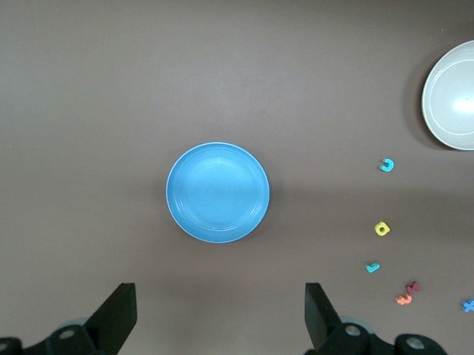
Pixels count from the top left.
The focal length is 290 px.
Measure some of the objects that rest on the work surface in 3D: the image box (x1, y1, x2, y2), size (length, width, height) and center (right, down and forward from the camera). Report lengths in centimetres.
1. blue plate: [166, 142, 270, 243], [19.3, 19.3, 2.0], [-3.7, 3.0, 56.5] cm

